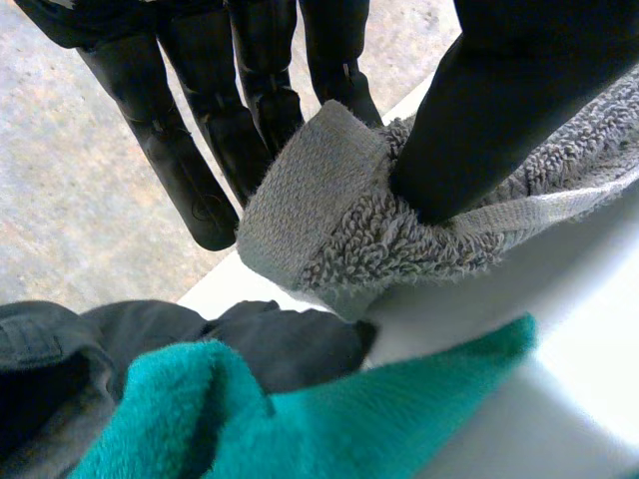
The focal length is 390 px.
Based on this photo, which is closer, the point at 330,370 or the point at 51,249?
the point at 330,370

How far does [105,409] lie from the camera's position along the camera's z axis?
158mm

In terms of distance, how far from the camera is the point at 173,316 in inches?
14.31

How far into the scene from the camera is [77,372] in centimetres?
15.6

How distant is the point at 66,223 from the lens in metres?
0.536

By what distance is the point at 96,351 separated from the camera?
16.2 centimetres

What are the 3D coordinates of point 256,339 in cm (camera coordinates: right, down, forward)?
(-4.2, 6.3, 25.4)

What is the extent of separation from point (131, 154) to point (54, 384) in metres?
0.458

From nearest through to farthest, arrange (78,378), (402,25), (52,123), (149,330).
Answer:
(78,378) < (149,330) < (52,123) < (402,25)

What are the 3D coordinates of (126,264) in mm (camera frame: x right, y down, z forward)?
(-285, 33, 572)

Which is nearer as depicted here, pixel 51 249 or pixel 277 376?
pixel 277 376

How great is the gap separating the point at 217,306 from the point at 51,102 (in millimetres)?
342

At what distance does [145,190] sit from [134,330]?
0.281 metres

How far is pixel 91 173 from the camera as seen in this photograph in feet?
1.745

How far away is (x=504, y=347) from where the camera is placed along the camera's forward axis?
0.155m

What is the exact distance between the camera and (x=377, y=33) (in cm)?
61.5
